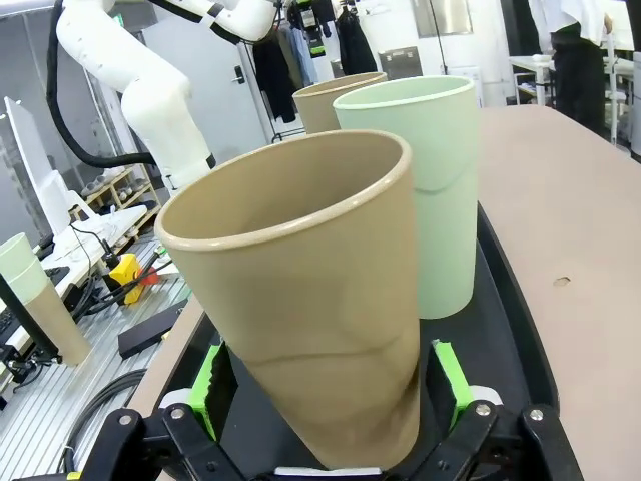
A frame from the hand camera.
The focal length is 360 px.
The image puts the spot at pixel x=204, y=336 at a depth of 29.5 centimetres.
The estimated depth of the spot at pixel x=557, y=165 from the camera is 41.0 centimetres.
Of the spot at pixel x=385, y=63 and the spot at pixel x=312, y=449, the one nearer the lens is the spot at pixel x=312, y=449.
